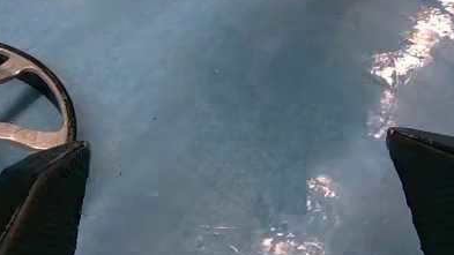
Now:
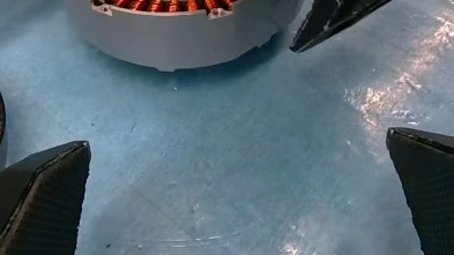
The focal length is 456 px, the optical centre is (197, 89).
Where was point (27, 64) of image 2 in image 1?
[81, 61]
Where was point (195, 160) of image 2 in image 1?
[257, 150]
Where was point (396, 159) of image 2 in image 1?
on the gripper
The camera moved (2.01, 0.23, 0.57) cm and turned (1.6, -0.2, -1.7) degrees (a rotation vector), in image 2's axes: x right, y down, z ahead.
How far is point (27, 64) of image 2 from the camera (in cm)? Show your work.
In image 1: (81, 61)
Lens distortion: small
With the camera's turn undone = (81, 61) rotated by (-1.6, 0.2, 1.7) degrees = (84, 70)
Parallax in x = 84 - 27 = 57 px
Pixels from centre = 84 - 197 = -113 px
Depth = (focal length * move right - pixels from centre * move ahead) / parallax = (456 * 2.01 - (-113) * 0.57) / 57 = (916.56 - (-64.41)) / 57 = 980.97 / 57 = 17.2 cm
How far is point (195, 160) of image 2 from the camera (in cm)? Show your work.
In image 1: (257, 150)
Lens distortion: small
With the camera's turn undone = (257, 150) rotated by (-1.6, 0.2, 1.7) degrees = (257, 165)
Parallax in x = 257 - 195 = 62 px
Pixels from centre = 257 - 197 = 60 px
Depth = (focal length * move right - pixels from centre * move ahead) / parallax = (456 * 2.01 - 60 * 0.57) / 62 = (916.56 - 34.2) / 62 = 882.36 / 62 = 14.2 cm
